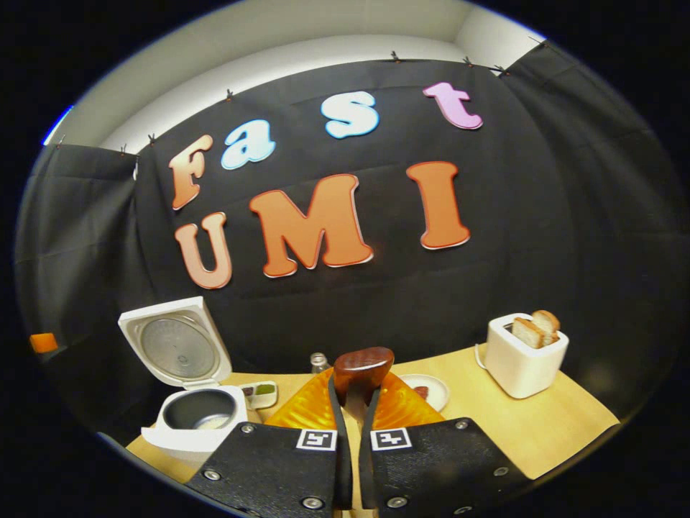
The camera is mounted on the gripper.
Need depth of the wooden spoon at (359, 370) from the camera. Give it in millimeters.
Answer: 99 mm
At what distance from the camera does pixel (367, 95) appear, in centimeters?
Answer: 59.0 cm
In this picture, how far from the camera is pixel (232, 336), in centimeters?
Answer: 75.4 cm
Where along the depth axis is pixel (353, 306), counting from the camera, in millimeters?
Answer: 682 mm
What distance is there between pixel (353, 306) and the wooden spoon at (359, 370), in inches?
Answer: 23.3 in
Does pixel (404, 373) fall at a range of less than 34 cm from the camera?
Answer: no
